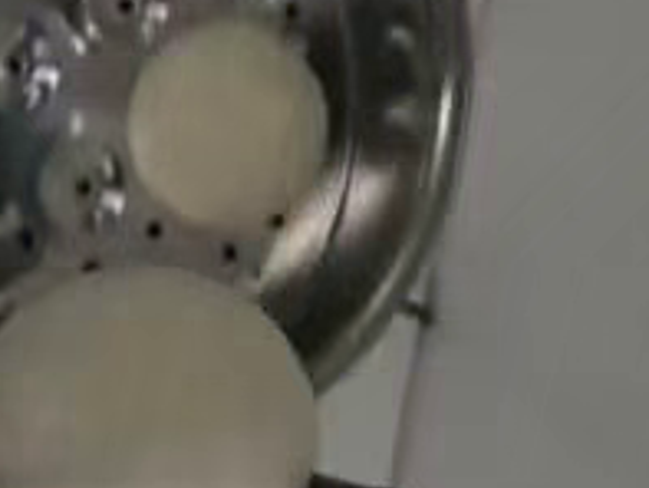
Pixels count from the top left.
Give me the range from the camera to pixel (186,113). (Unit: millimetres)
384 mm
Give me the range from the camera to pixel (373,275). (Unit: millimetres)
374 mm
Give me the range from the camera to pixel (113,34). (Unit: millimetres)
412 mm
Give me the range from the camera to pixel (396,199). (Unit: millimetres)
387 mm
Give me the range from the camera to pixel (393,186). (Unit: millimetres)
391 mm
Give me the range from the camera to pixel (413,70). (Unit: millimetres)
397 mm
